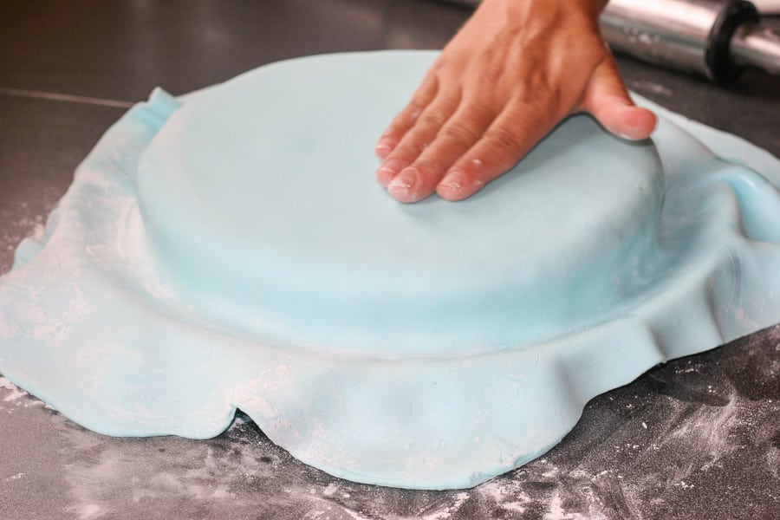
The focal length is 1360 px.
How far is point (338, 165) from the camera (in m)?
0.751
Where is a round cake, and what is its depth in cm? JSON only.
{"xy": [371, 252], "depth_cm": 69.2}
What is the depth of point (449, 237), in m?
0.701
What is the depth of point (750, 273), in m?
0.761
